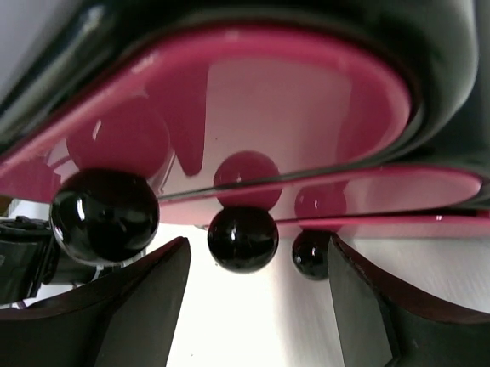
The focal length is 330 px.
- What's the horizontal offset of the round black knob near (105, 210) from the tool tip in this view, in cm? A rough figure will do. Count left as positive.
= 4
